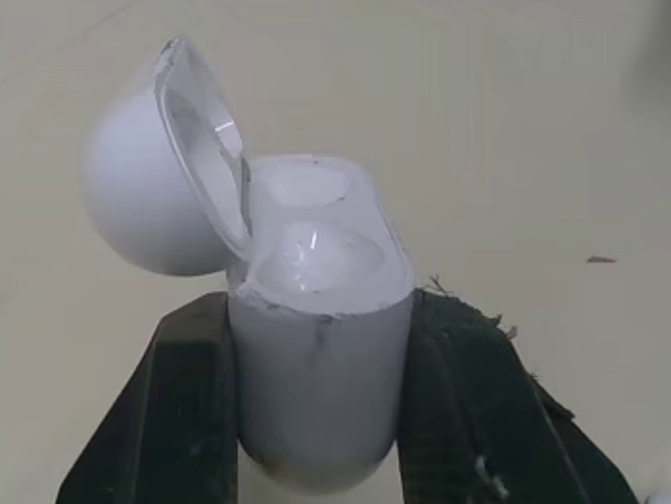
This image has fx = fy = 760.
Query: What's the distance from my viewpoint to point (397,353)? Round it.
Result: Approximately 8 cm
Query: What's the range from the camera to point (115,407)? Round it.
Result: Approximately 7 cm
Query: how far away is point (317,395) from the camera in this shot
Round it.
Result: Approximately 8 cm
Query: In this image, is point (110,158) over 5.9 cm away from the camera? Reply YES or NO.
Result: YES
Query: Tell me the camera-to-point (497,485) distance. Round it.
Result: Approximately 6 cm
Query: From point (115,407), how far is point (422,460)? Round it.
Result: Approximately 3 cm
